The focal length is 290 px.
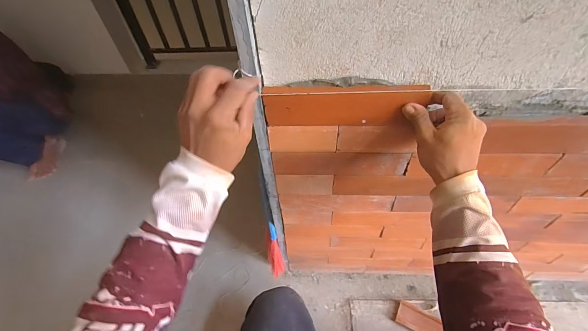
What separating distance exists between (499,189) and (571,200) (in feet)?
0.522

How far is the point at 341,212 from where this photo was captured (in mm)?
636

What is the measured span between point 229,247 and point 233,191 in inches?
8.84

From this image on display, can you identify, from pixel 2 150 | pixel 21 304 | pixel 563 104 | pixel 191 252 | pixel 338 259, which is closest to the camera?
pixel 191 252

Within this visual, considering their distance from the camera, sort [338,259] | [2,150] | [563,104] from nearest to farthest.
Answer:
[563,104], [338,259], [2,150]

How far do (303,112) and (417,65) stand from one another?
16.5 cm

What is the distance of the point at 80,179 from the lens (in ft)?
4.523

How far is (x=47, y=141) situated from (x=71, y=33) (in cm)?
80.2

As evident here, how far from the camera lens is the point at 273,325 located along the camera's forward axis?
1.969 feet

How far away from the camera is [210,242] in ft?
3.090

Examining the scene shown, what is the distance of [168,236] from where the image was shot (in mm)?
318

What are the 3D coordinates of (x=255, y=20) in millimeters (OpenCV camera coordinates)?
(-45, -173, 351)

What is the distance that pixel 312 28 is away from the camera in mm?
357

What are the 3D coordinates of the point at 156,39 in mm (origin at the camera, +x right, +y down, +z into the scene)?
(-680, -621, 1447)

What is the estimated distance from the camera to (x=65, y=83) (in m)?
1.294

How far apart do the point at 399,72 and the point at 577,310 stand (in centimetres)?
92.1

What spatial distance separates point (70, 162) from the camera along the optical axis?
1.336 metres

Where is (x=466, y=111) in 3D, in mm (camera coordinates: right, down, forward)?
(211, -66, 359)

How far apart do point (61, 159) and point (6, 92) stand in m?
0.347

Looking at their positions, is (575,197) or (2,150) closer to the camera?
(575,197)

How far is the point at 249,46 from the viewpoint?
13.88 inches

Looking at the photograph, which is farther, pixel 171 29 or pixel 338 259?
pixel 171 29

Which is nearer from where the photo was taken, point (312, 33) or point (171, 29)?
point (312, 33)
